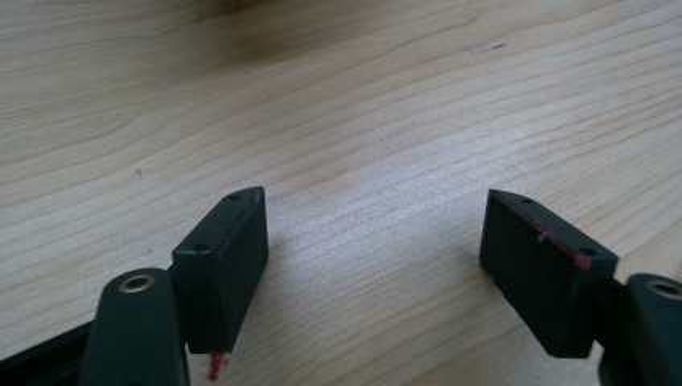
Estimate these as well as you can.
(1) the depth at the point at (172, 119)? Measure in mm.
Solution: Measured from the camera, the point at (172, 119) is 133 millimetres away.
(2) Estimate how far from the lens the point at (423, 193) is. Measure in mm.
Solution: Measured from the camera, the point at (423, 193) is 117 millimetres away.
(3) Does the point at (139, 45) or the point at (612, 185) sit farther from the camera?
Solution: Of the point at (139, 45) and the point at (612, 185), the more distant from the viewpoint is the point at (139, 45).
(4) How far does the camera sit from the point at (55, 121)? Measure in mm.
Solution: The range from the camera to the point at (55, 121) is 132 millimetres.
